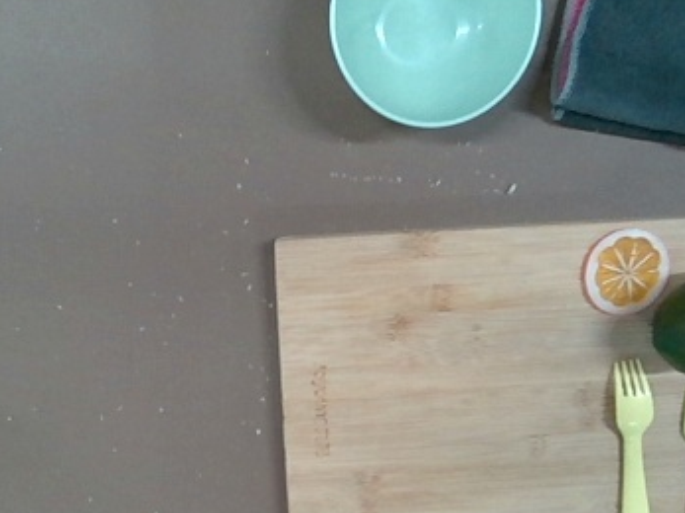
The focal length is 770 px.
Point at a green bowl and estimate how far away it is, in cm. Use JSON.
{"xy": [435, 16], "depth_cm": 46.4}
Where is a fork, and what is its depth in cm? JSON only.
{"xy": [632, 395], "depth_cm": 51.8}
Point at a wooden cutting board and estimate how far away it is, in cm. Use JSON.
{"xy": [449, 356], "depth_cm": 52.0}
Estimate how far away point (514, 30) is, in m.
0.440
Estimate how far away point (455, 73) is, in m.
0.466
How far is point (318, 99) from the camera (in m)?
0.489
